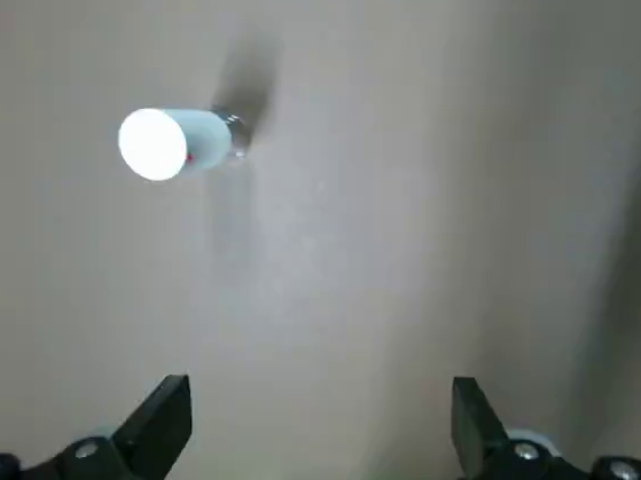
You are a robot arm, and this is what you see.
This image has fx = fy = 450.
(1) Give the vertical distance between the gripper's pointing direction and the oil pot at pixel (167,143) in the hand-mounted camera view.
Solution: I'd say 4.0 inches up.
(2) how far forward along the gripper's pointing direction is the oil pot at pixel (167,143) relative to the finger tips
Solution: The oil pot at pixel (167,143) is 9.0 inches ahead.
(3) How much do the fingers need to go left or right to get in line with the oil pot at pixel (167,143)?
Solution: I'd say 5.8 inches to the left.
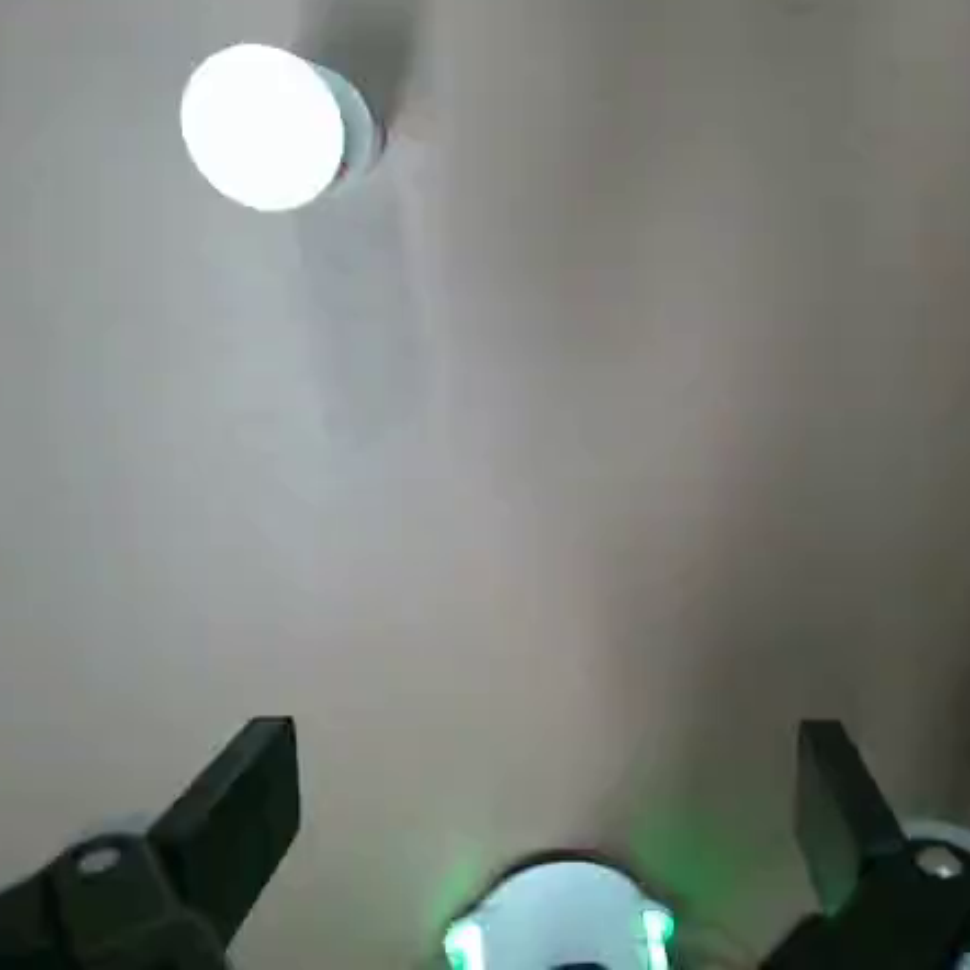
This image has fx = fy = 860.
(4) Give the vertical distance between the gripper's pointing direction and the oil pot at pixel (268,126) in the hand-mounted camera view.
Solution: I'd say 6.0 inches up.
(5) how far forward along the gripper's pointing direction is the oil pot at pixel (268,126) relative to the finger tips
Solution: The oil pot at pixel (268,126) is 7.2 inches ahead.
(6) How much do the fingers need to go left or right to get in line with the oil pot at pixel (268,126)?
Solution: I'd say 4.7 inches to the left.
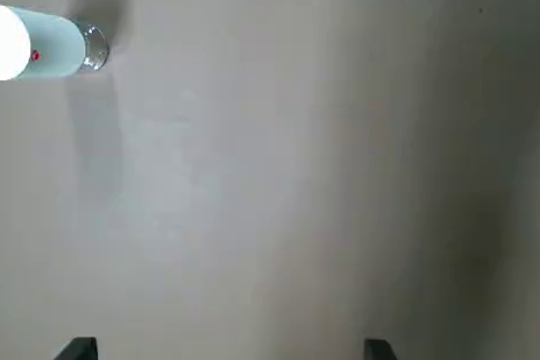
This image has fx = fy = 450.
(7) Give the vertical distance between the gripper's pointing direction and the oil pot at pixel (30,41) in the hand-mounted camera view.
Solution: I'd say 5.9 inches up.
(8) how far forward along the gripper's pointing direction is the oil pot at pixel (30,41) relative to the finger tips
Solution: The oil pot at pixel (30,41) is 8.8 inches ahead.
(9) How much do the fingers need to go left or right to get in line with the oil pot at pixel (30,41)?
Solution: I'd say 7.0 inches to the left.
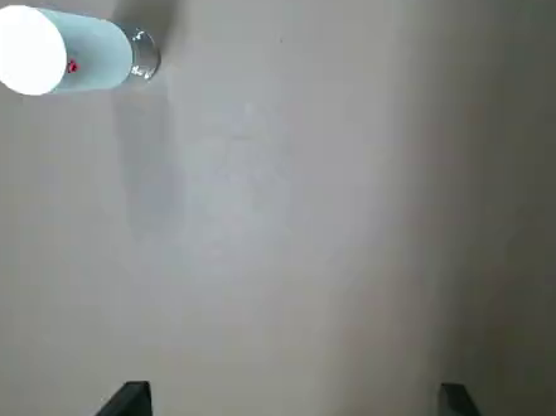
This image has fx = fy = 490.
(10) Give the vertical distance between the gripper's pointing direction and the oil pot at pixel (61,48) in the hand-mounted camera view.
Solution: I'd say 6.0 inches up.
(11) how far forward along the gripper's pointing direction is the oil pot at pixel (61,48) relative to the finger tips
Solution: The oil pot at pixel (61,48) is 7.7 inches ahead.
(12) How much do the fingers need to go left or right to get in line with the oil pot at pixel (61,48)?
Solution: I'd say 7.0 inches to the left.
